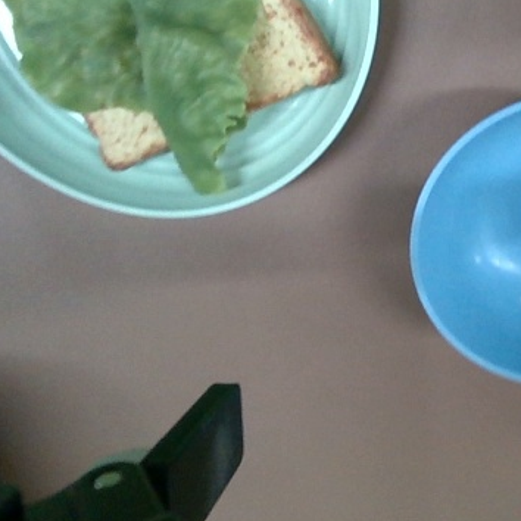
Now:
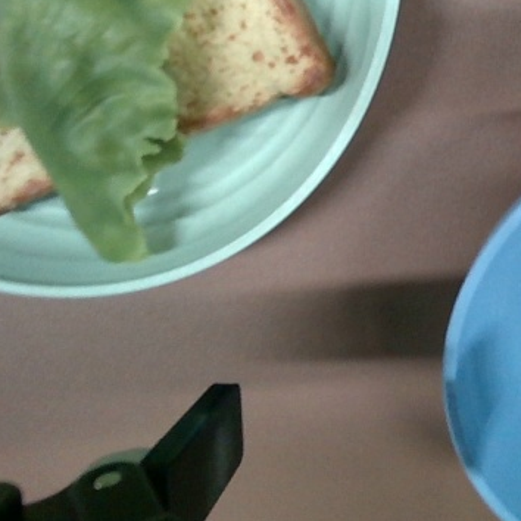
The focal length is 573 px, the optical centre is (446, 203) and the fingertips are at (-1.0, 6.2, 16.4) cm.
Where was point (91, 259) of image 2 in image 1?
[190, 193]
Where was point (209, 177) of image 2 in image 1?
[261, 138]
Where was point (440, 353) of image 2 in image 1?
[408, 243]
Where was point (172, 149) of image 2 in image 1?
[242, 122]
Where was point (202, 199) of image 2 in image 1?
[257, 153]
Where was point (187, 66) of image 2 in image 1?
[248, 70]
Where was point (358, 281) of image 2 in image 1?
[358, 205]
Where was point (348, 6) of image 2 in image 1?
[346, 26]
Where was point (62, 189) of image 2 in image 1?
[174, 148]
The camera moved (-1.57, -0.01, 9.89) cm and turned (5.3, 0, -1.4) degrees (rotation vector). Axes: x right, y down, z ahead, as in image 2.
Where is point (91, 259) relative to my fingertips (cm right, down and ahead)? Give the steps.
Match in image 1: (190, 193)
Lens distortion: small
Without the rotation = (190, 193) rotated by (-5.3, 0, 1.4) degrees = (189, 240)
Disparity in x = 189 − 91 = 98 px
Pixels from centre = 189 − 446 = -257 px
Depth = (focal length × move right − pixels from centre × move ahead) ÷ disparity = (573 × (-1.57) − (-257) × 9.89) ÷ 98 = (-899.61 − (-2541.73)) ÷ 98 = 1642.12 ÷ 98 = 16.8 cm
Right of the camera ≈ -10.6 cm
Down from the camera ≈ 1.7 cm
From the fingertips = (right, down, depth) − fingertips = (-10.6, 1.7, 16.8) − (-1.0, 6.2, 16.4) = (-9.6, -4.5, 0.4) cm
Would the fingertips close on that exact spot? no
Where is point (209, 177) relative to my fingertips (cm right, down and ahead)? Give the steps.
Match in image 1: (261, 138)
Lens distortion: small
Without the rotation = (261, 138) rotated by (-5.3, 0, 1.4) degrees = (263, 187)
Disparity in x = 263 − 209 = 54 px
Pixels from centre = 263 − 446 = -183 px
Depth = (focal length × move right − pixels from centre × move ahead) ÷ disparity = (573 × (-1.57) − (-183) × 9.89) ÷ 54 = (-899.61 − (-1809.87)) ÷ 54 = 910.26 ÷ 54 = 16.9 cm
Right of the camera = (x − centre x) × depth ÷ focal length = (209 − 446) × 16.9 ÷ 573 = -7.0 cm
Down from the camera = (y − centre y) × depth ÷ focal length = (177 − 203) × 16.9 ÷ 573 = -0.8 cm
From the fingertips = (right, down, depth) − fingertips = (-7.0, -0.8, 16.9) − (-1.0, 6.2, 16.4) = (-6.0, -7.0, 0.5) cm
Would the fingertips close on that exact spot? no
